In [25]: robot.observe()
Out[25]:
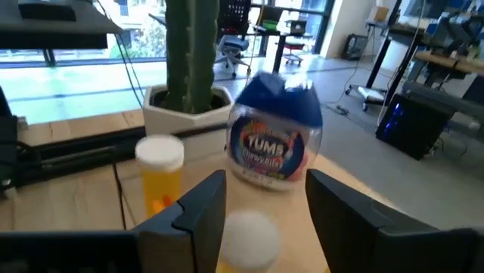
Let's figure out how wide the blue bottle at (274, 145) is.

It's about 75 mm across.

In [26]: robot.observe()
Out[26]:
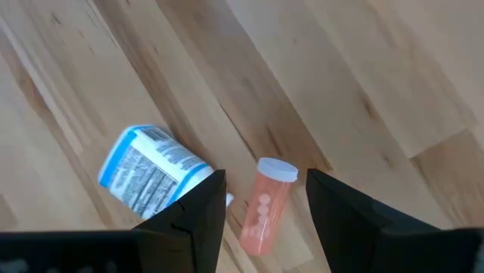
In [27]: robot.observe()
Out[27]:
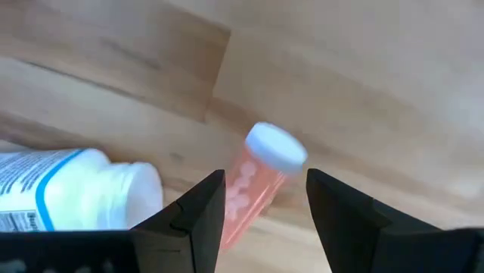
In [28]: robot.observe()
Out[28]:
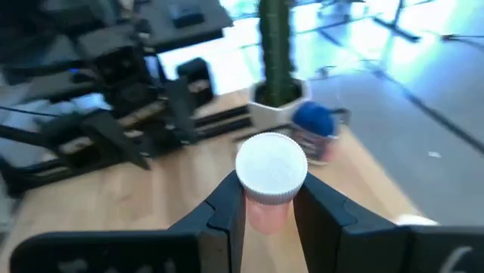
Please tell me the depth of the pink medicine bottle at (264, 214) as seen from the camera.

Looks like 111 mm.

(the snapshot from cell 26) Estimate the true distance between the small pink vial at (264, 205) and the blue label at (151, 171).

Roughly 78 mm.

